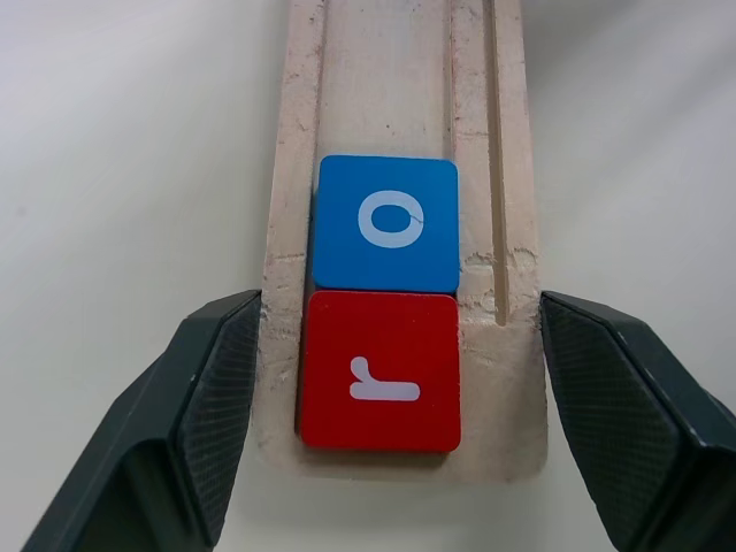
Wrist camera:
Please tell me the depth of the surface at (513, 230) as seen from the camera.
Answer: 10.3 centimeters
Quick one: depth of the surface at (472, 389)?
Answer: 9.5 centimeters
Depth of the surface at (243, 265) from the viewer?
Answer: 12.3 centimeters
